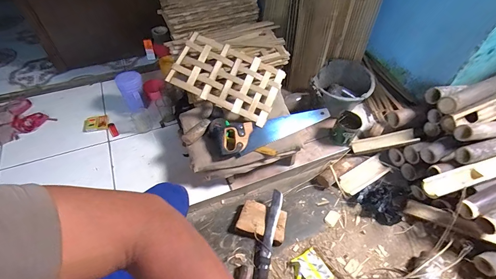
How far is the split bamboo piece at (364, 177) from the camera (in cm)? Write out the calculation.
Edge pixels: (341, 189), (382, 163)
True size ≈ 19.5 cm
Size in the image = √((382 − 341)² + (189 − 163)²) = 49 px
Focal length ≈ 270 px
Depth = focal length × true size ÷ size in the image = 270 × 19.5 ÷ 49 = 107.4 cm
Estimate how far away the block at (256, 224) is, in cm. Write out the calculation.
Edge pixels: (236, 218), (285, 234)
True size ≈ 18.2 cm
Size in the image = √((285 − 236)² + (234 − 218)²) = 52 px
Depth = focal length × true size ÷ size in the image = 270 × 18.2 ÷ 52 = 94.5 cm
